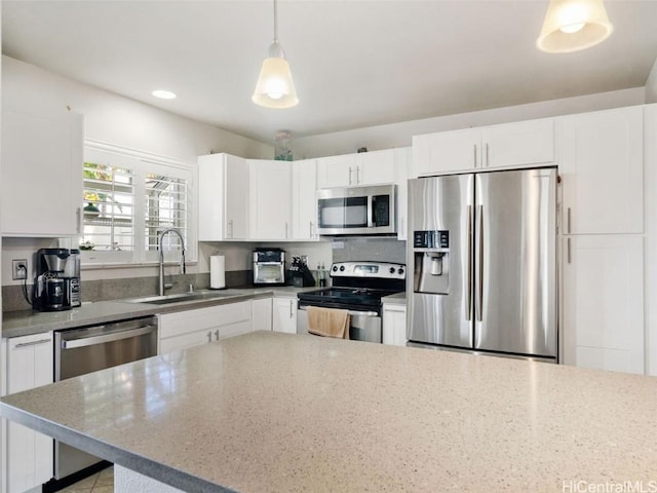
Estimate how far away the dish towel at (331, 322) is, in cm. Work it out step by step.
Edge pixels: (306, 320), (349, 325)
True size ≈ 34.6 cm
Size in pixels = √((349 − 306)² + (325 − 320)²) = 43 px
Focal length ≈ 420 px
Distance = focal length × true size ÷ size in pixels = 420 × 34.6 ÷ 43 = 338.0 cm
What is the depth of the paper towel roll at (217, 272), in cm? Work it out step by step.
Edge pixels: (217, 254), (217, 289)
True size ≈ 31.8 cm
Size in pixels = 289 − 254 = 35 px
Distance = focal length × true size ÷ size in pixels = 420 × 31.8 ÷ 35 = 381.6 cm
